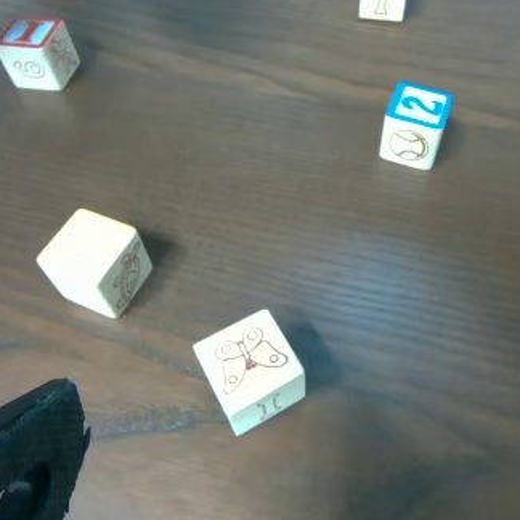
With respect to the fingers, the white butterfly block at pixel x=247, y=360 is located on the left.
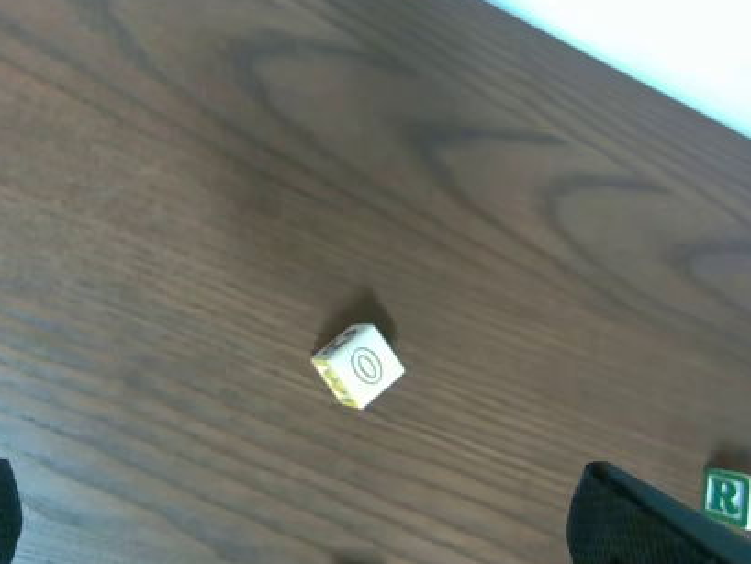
With respect to the fingers, the block at pixel x=748, y=500 is located on the right.
